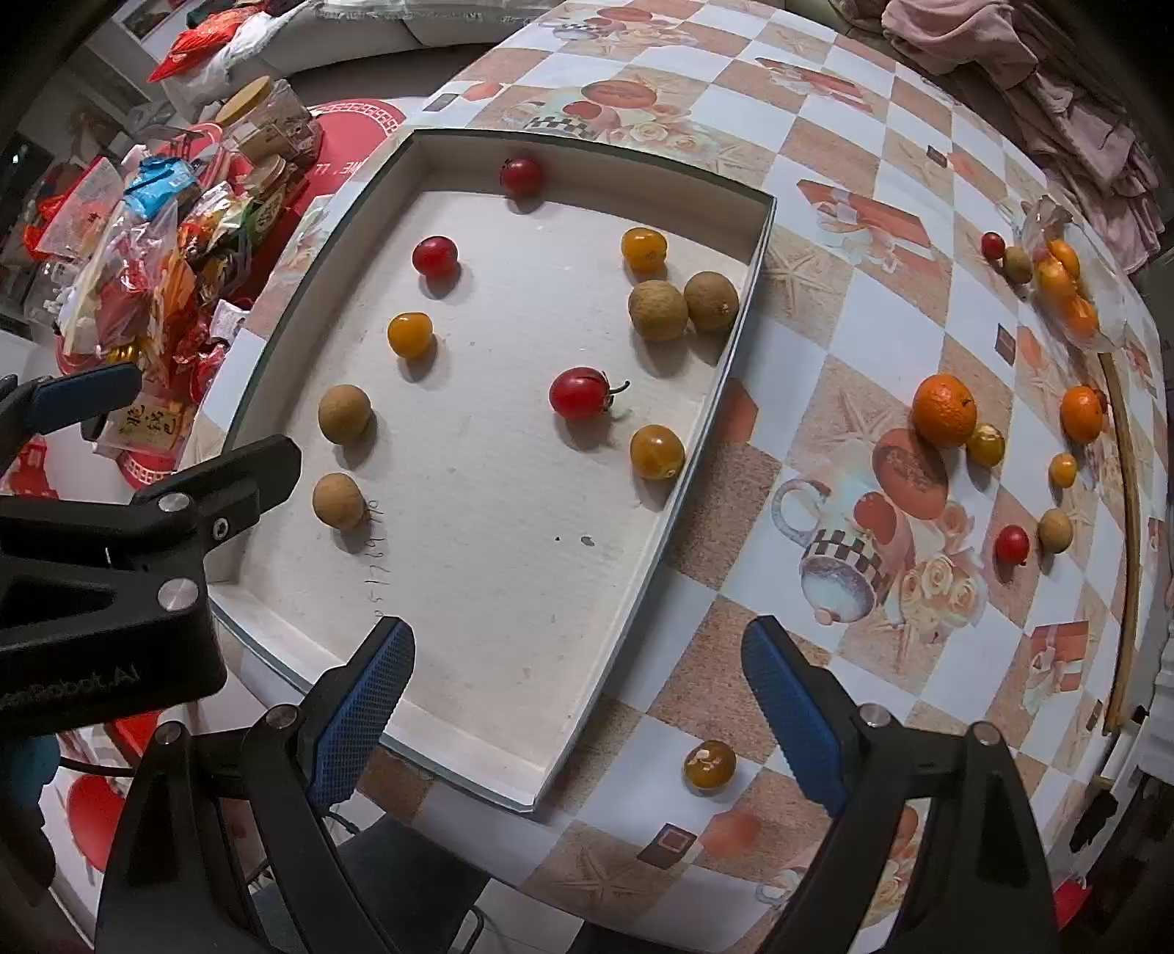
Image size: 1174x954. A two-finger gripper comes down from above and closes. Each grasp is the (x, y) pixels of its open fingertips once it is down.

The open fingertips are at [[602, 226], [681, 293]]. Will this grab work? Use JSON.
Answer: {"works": true}

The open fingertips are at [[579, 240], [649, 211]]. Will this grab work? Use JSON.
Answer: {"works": false, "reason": "misses"}

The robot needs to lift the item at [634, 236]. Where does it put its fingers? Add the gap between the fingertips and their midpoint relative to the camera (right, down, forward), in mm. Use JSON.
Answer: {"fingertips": [[599, 252], [686, 261]], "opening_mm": 42, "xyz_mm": [32, -118, 192]}

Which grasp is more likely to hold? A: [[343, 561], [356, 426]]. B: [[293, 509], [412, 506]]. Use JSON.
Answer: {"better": "B", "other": "blocked"}

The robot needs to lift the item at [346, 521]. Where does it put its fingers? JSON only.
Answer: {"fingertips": [[299, 503], [405, 501]]}

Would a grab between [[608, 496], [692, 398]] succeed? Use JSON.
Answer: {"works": false, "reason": "misses"}

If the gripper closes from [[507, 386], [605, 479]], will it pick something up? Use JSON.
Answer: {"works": false, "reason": "slips"}

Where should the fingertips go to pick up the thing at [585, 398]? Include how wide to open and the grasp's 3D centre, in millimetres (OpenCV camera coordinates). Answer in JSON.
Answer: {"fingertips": [[589, 449], [590, 356]], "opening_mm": 41, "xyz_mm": [6, -42, 187]}

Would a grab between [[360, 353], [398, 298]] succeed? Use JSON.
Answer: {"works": false, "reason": "misses"}

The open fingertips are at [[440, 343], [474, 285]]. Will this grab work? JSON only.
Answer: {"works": false, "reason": "finger_hits_object"}

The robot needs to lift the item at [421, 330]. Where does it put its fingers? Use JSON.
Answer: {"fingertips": [[385, 374], [451, 310]]}

